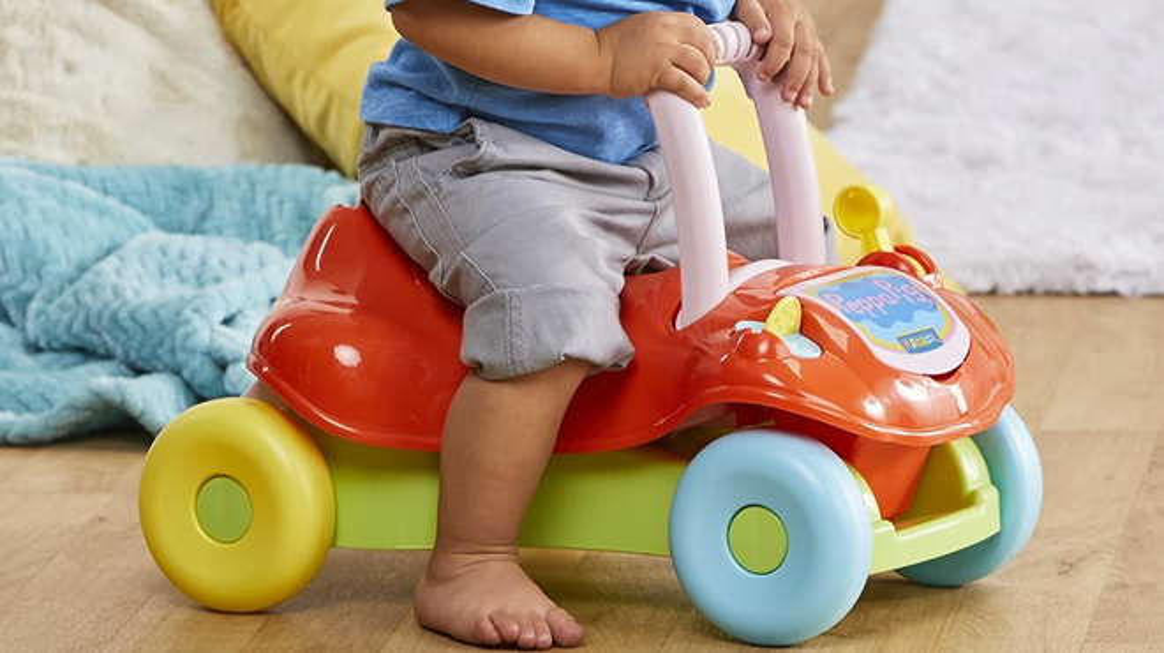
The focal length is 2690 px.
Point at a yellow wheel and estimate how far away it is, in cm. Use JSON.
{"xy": [237, 505], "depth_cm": 167.1}
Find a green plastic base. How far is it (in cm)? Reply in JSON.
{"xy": [639, 503], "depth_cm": 164.6}
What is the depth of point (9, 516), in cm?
188.6
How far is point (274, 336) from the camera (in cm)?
167.4
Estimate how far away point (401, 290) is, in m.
1.68
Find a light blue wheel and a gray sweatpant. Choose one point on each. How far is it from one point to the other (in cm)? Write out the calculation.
Light blue wheel: at (803, 530), depth ≈ 154.9 cm
Gray sweatpant: at (538, 235), depth ≈ 162.5 cm
Gap across the image ≈ 23.1 cm
Depth gap = 162.5 − 154.9 = 7.6 cm
Distance = √(gap across the image² + depth gap²) = √(23.1² + 7.6²) = 24.3 cm
